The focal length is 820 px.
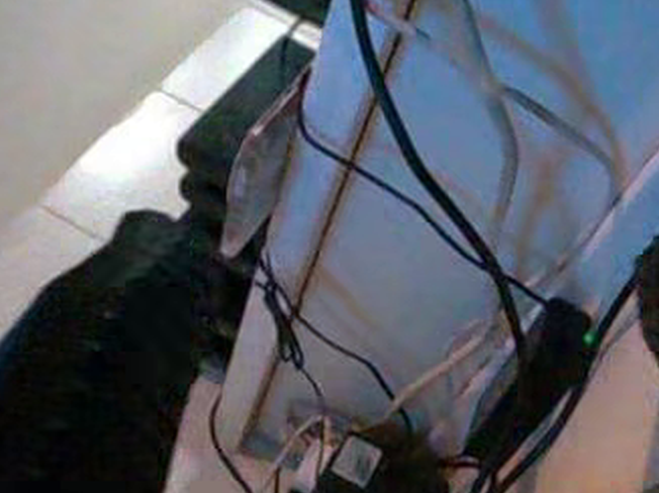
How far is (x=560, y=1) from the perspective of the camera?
376 millimetres

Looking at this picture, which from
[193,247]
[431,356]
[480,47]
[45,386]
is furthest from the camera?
[431,356]

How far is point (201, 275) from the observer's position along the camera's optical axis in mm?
102

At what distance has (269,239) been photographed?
60.0 cm

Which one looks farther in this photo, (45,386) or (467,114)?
(467,114)

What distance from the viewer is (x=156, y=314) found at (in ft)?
0.29

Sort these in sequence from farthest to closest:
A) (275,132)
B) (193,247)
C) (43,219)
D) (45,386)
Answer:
(43,219) → (275,132) → (193,247) → (45,386)

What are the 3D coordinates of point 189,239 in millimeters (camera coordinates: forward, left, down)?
(102, 17, -1)

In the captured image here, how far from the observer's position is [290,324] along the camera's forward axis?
66.4cm

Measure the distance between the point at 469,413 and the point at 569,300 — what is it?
179mm

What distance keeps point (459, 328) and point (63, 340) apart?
0.54 m

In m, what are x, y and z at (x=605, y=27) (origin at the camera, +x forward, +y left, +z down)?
(0.379, -0.134, -0.106)

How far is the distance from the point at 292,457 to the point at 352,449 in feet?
0.40

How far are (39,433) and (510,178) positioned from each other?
38.1cm

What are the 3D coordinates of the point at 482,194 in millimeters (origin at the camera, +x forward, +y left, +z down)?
(483, -92, -31)

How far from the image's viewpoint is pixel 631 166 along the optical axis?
0.44m

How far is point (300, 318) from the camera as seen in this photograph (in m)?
0.68

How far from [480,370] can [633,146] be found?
25.6 cm

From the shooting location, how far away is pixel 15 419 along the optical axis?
6.7cm

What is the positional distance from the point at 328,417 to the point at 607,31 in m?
0.50

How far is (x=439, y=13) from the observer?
0.40 m

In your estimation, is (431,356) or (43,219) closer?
(431,356)
